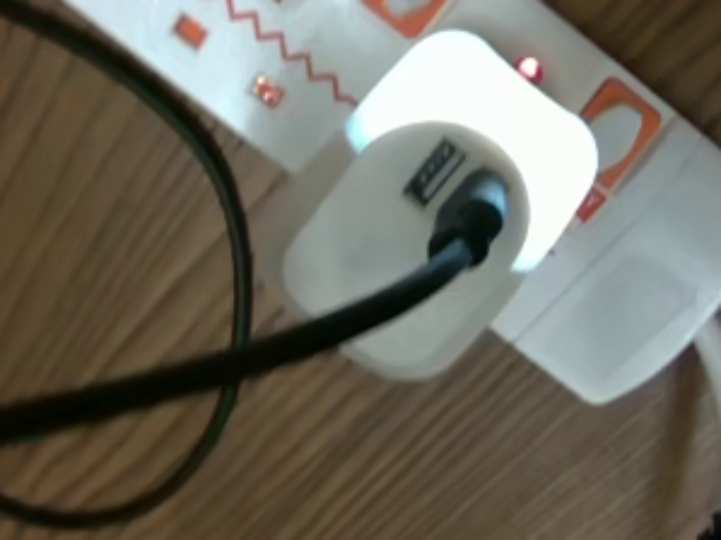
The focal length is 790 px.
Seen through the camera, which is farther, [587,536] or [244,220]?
[587,536]

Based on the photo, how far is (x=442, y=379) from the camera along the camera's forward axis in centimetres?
22.7

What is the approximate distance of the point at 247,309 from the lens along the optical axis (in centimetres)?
22.6

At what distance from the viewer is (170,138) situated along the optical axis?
0.697 feet

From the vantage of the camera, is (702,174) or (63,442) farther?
(63,442)

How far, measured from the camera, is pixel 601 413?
223 mm

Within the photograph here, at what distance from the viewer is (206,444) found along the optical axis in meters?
0.244

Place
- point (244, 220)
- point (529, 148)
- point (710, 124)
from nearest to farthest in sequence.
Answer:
point (529, 148)
point (710, 124)
point (244, 220)

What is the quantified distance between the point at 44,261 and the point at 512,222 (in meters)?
0.150

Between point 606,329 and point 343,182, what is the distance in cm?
7.8

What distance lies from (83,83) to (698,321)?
0.169 meters

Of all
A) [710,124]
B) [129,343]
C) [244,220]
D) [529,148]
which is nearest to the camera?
[529,148]

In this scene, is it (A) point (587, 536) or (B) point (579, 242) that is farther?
(A) point (587, 536)

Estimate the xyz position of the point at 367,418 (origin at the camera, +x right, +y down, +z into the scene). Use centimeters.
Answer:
(0.2, 4.4, 23.5)

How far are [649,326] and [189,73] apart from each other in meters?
0.122

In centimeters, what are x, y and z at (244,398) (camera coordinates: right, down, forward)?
(-3.5, 3.9, 23.9)

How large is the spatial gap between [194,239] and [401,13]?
0.300 ft

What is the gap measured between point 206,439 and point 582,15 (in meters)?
0.162

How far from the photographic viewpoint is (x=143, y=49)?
18.0 cm

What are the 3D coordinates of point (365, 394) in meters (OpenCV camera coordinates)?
(0.001, 0.037, 0.232)

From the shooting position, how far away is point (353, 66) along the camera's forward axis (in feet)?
0.567

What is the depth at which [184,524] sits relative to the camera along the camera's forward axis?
0.260m

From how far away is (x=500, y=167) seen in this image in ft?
0.469
